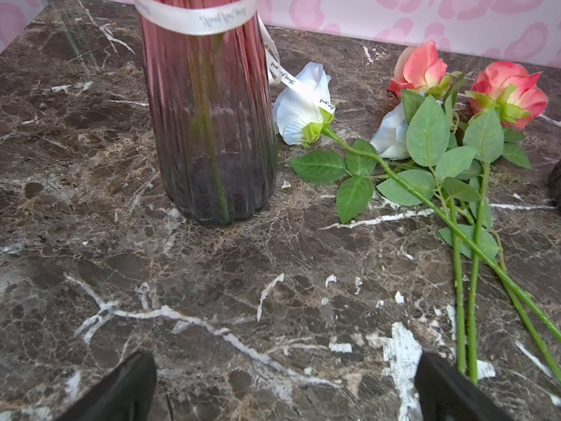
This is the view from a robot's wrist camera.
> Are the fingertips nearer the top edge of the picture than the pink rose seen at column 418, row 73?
No.
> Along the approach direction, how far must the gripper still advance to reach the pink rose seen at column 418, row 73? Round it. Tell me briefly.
31 cm forward.
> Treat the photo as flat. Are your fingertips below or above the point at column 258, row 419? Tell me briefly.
The fingertips appear above the point at column 258, row 419 in the photo.
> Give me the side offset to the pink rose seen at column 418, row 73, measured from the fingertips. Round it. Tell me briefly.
17 cm right, approximately.
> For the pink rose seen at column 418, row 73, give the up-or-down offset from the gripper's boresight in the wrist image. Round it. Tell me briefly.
A correction of 7 cm up.
